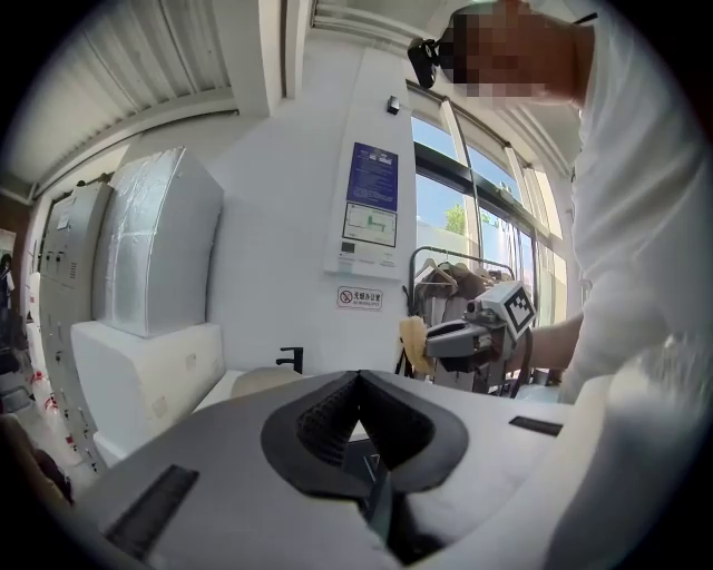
| point (299, 266) camera distance | 82.5 cm |
| more remote of point (256, 359) and point (480, 209) | Point (480, 209) |
| far object point (437, 224) vs point (227, 195) | Point (437, 224) |
| point (334, 176) camera range | 87.5 cm |
| Distance (point (334, 176), point (227, 195)) | 62.0 cm |
| depth at point (324, 353) | 83.5 cm |
